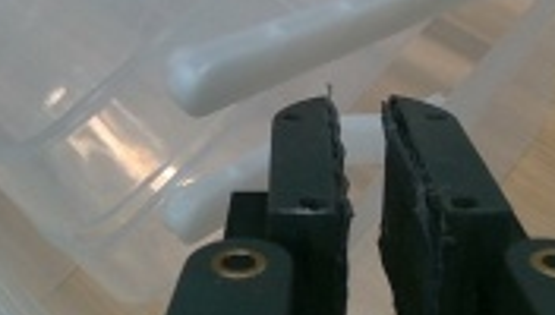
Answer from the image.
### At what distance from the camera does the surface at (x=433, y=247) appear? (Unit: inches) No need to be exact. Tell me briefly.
The estimated depth of the surface at (x=433, y=247) from the camera is 3 in.

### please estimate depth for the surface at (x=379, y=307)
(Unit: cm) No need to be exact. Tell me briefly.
The range from the camera to the surface at (x=379, y=307) is 21 cm.

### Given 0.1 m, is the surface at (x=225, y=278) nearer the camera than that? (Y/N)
Y

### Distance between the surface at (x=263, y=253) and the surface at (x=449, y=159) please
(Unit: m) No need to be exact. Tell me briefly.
The distance of the surface at (x=263, y=253) from the surface at (x=449, y=159) is about 0.03 m.

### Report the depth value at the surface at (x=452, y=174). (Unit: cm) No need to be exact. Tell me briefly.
Looking through the camera, the surface at (x=452, y=174) is about 8 cm away.

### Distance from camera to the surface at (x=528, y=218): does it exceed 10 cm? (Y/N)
Y

